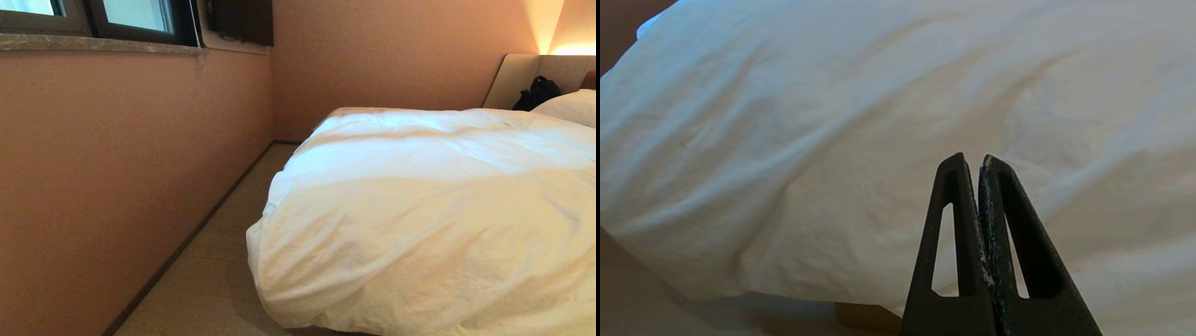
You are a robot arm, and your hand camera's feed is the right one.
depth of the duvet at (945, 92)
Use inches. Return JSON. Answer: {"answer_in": 18.0}
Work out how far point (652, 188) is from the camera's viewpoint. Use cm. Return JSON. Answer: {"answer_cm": 56.9}
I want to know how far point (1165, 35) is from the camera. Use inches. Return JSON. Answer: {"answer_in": 17.2}
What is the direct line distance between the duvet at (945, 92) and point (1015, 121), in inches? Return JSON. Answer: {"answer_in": 3.1}
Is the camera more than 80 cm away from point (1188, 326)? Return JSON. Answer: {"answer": false}
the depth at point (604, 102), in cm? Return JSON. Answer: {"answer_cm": 59.6}
